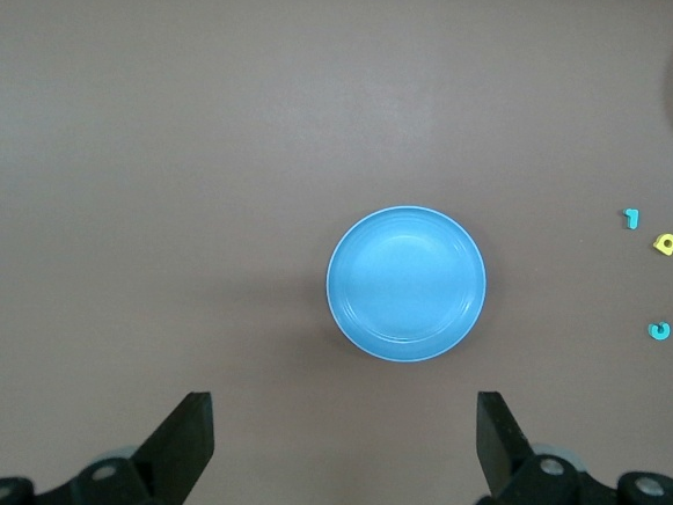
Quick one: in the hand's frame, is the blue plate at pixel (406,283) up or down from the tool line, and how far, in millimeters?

Down: 39 mm.

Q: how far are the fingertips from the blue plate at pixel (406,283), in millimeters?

412 mm.

